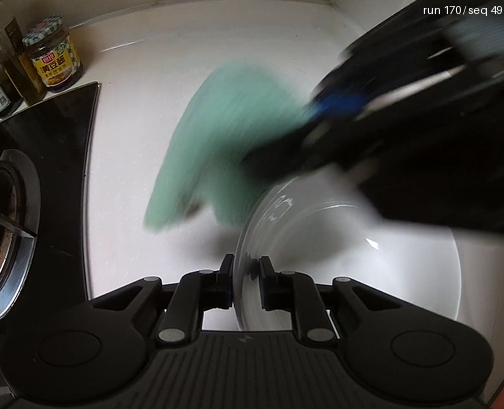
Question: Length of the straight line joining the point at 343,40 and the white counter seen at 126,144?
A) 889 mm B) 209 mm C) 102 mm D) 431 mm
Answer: D

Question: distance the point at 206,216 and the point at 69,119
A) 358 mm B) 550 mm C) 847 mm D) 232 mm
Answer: D

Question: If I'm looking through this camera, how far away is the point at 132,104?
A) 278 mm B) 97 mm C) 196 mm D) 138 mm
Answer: A

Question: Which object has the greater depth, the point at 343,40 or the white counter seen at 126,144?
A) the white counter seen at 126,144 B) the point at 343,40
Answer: B

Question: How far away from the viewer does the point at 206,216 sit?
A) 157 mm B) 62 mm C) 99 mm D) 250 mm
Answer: D

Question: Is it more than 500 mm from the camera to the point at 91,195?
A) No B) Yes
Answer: A

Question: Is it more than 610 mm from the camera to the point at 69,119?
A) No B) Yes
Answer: A

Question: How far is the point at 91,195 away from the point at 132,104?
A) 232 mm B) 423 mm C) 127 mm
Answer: C

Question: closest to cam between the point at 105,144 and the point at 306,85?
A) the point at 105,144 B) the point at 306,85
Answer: A

